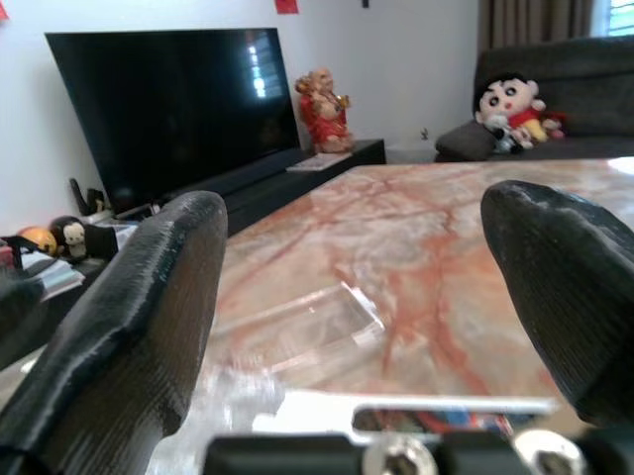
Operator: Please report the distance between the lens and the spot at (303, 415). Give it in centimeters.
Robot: 26.6
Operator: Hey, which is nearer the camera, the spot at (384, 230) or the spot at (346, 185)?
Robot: spot at (384, 230)
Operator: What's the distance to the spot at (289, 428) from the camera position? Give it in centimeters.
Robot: 25.2
